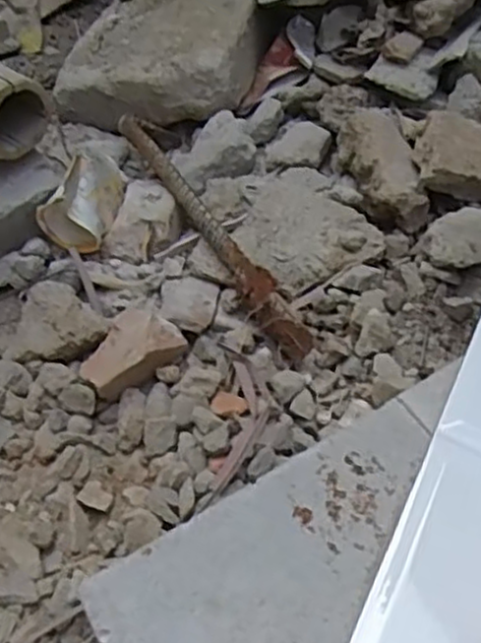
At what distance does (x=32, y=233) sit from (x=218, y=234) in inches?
6.85

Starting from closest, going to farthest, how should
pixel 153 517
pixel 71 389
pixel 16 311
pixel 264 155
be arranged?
pixel 153 517 → pixel 71 389 → pixel 16 311 → pixel 264 155

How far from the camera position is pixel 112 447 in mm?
549

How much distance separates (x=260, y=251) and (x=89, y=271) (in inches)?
5.96

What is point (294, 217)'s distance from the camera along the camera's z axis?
620 millimetres

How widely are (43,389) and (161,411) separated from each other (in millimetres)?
97

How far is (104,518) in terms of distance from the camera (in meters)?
0.516

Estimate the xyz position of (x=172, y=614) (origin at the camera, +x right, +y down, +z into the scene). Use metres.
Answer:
(-0.036, 0.152, 0.399)

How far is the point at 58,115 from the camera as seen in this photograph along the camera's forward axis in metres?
0.753

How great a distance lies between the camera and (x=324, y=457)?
1.495ft

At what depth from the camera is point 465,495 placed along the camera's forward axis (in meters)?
0.440

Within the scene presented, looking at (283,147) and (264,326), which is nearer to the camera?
(264,326)

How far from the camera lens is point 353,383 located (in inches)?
21.96

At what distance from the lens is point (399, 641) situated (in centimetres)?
39.0

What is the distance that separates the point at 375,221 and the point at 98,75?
12.47 inches

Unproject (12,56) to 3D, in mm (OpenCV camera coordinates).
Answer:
(-294, -340, 893)

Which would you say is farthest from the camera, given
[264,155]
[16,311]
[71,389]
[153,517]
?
[264,155]

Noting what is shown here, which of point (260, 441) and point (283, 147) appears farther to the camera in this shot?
point (283, 147)

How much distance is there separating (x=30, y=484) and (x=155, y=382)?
11.7 cm

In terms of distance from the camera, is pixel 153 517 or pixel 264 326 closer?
pixel 153 517

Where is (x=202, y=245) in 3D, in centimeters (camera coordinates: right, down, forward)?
(-3.4, -6.6, 63.0)

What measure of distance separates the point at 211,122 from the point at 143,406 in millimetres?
295

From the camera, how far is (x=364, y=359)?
0.567 meters
